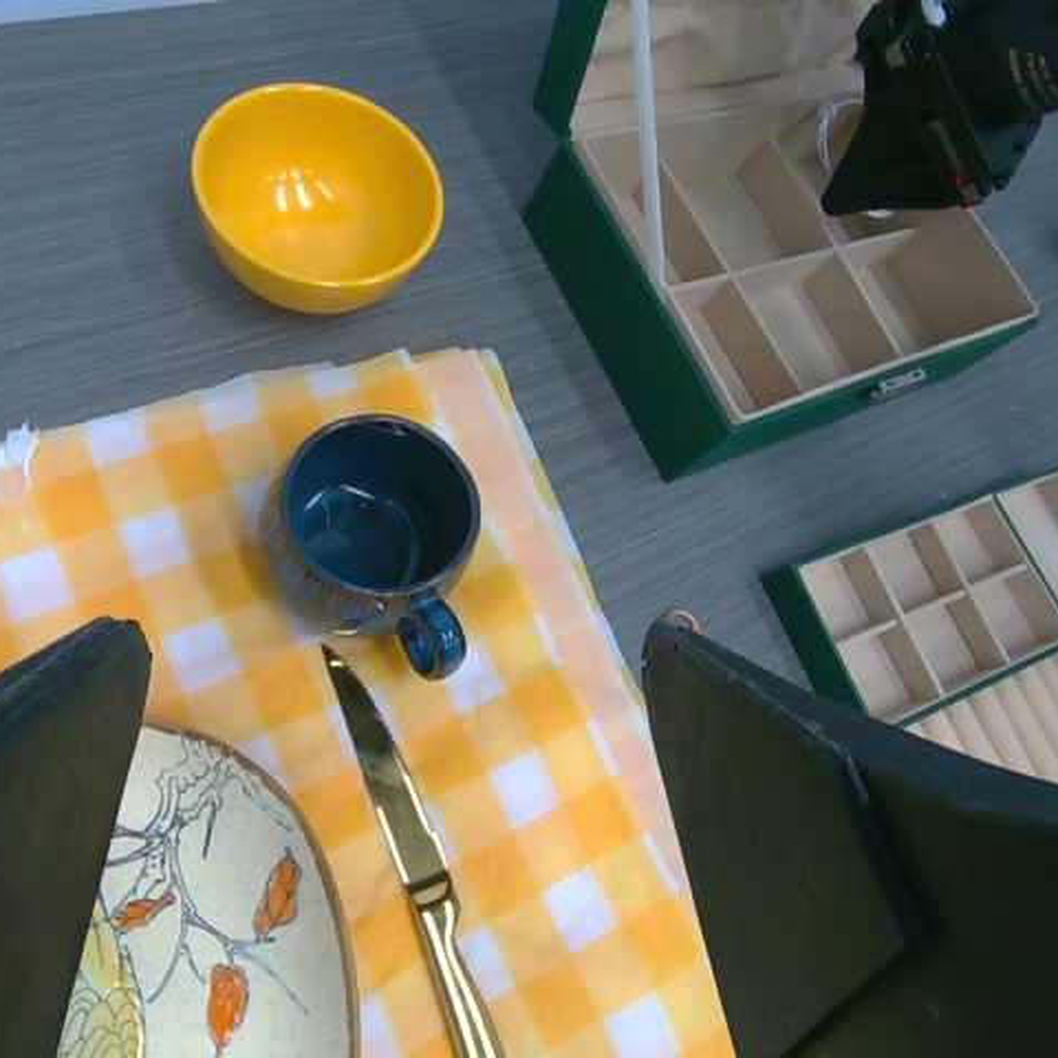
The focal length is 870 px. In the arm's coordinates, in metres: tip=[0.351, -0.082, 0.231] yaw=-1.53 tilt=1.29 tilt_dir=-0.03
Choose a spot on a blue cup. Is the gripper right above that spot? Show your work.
Blue cup: at (369, 527)
Where the gripper would land: (283, 780)
Gap right in the picture ≈ 0.035 m
Gap up in the picture ≈ 0.112 m
Picture right, in the arm's axes = (cos(yaw), sin(yaw)) = (cos(-1.53), sin(-1.53)) = (0.041, -0.999)
Picture up, in the arm's axes = (-sin(yaw), cos(yaw)) = (0.999, 0.041)
Move = gap right × picture right + gap up × picture up = 0.035 × (0.041, -0.999) + 0.112 × (0.999, 0.041) = (0.113, -0.030) m
New position = tip + move = (0.351, -0.082) + (0.113, -0.030) = (0.464, -0.112) m
Distance to move = √(0.113² + (-0.030)²) = 0.117 m
Lined up (within 0.02 m)? 0.117 ≥ 0.02, so no
